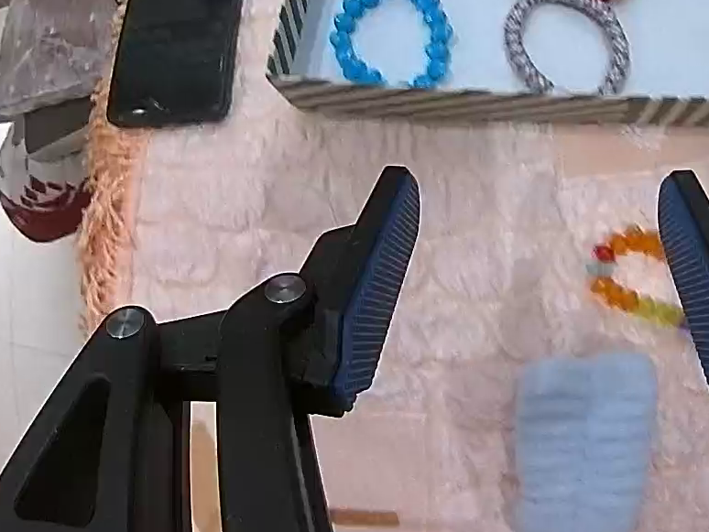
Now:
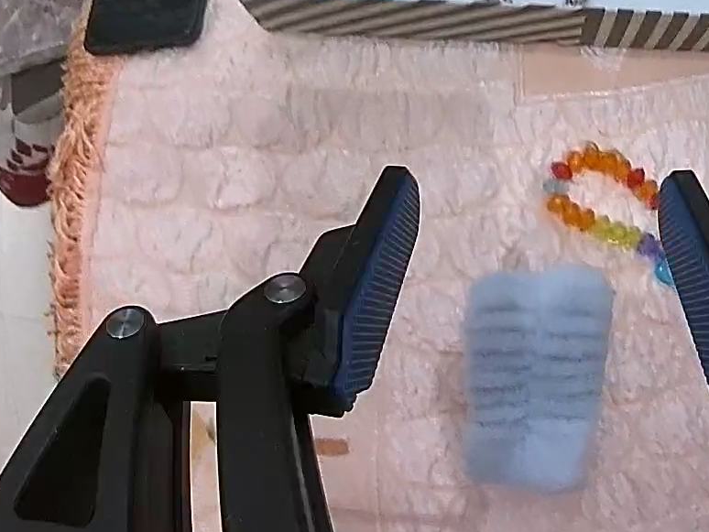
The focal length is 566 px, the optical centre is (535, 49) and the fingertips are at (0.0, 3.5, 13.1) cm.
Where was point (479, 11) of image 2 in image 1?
[522, 100]
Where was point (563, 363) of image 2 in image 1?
[613, 443]
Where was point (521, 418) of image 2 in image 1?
[572, 494]
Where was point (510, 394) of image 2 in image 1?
[561, 473]
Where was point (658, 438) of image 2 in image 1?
[697, 499]
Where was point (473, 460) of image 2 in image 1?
[523, 530]
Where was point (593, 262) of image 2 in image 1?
[636, 340]
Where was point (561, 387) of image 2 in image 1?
[611, 465]
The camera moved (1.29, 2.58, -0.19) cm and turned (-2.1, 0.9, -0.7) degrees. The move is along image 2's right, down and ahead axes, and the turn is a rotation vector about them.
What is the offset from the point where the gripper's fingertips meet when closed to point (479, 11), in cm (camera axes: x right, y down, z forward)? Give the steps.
Same point in image 1: (522, 100)
Lens distortion: small
Without the rotation = (522, 100) rotated by (2.1, -0.9, 0.7) degrees = (513, 79)
Disparity in y = 79 - 11 = 68 px
Pixels from centre = 79 - 49 = 30 px
Depth = (focal length * move down - pixels from centre * move ahead) / disparity = (566 * 2.58 - 30 * (-0.19)) / 68 = (1460.28 - (-5.7)) / 68 = 1465.98 / 68 = 21.6 cm
Right of the camera = (x - centre x) * depth / focal length = (479 - 535) * 21.6 / 566 = -2.1 cm
Down from the camera = (y - centre y) * depth / focal length = (11 - 49) * 21.6 / 566 = -1.5 cm
From the fingertips = (right, down, depth) - fingertips = (-2.1, -1.5, 21.6) - (0.0, 3.5, 13.1) = (-2.1, -5.0, 8.5) cm
Is that point where the fingertips would close? no
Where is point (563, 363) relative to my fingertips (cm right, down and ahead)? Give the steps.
Same point in image 1: (613, 443)
Lens distortion: too large to triangulate
Estimated depth ~ 15.9 cm
Right of the camera ~ 0.9 cm
Down from the camera ~ 9.9 cm
From the fingertips = (right, down, depth) - fingertips = (0.9, 9.9, 15.9) - (0.0, 3.5, 13.1) = (0.9, 6.4, 2.8) cm
Is that point where the fingertips would close? no
